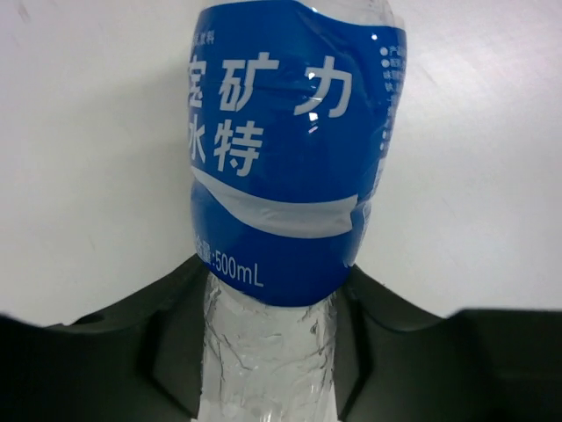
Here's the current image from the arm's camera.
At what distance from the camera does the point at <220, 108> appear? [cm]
9.1 cm.
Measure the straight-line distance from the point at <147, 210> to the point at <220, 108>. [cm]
12.7 cm.
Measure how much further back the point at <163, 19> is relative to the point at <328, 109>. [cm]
7.6 cm.
